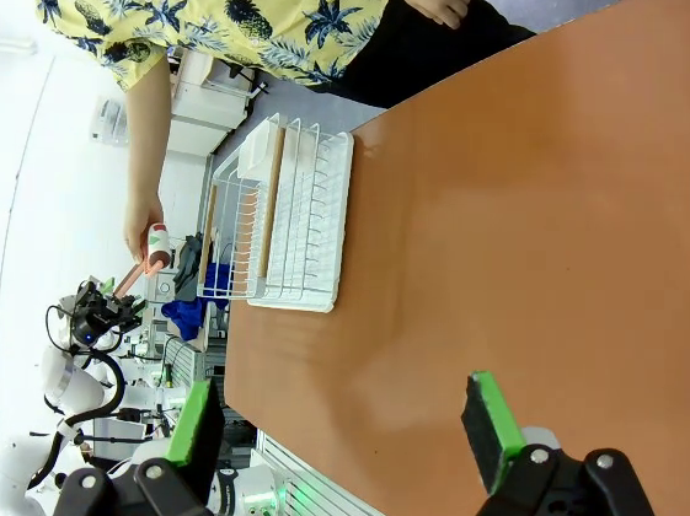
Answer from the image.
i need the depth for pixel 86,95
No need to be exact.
Approximately 155 inches.
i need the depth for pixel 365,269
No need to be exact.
Approximately 27 inches.
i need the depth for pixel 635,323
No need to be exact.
Approximately 12 inches.
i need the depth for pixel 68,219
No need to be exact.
Approximately 148 inches.
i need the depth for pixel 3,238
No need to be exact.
Approximately 133 inches.
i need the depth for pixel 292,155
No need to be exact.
Approximately 29 inches.
